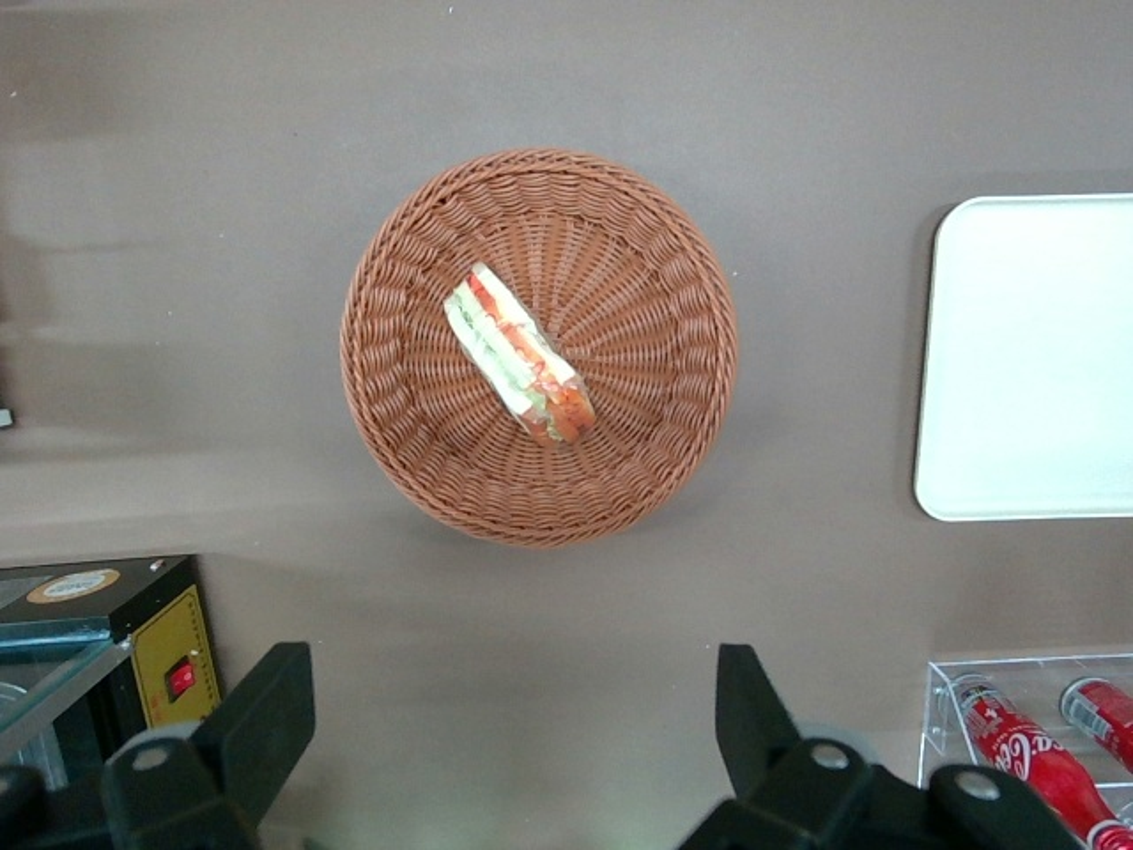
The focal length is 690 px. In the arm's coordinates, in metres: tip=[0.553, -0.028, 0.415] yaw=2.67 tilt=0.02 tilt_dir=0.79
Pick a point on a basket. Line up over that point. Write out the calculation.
Basket: at (611, 266)
Where the gripper would land: (553, 430)
Offset right in the picture ≈ 0.045 m
Offset up in the picture ≈ 0.112 m
Picture right, in the arm's axes = (cos(yaw), sin(yaw)) = (cos(2.67), sin(2.67)) = (-0.891, 0.454)
Picture up, in the arm's axes = (-sin(yaw), cos(yaw)) = (-0.454, -0.891)
Move = offset right · picture right + offset up · picture up = 0.045 · (-0.891, 0.454) + 0.112 · (-0.454, -0.891) = (-0.091, -0.079) m
Goal = tip + move = (0.553, -0.028) + (-0.091, -0.079) = (0.462, -0.107) m
Length of the move = √((-0.091)² + (-0.079)²) = 0.121 m
Lined up before moving (within 0.02 m)? 0.121 ≥ 0.02, so no
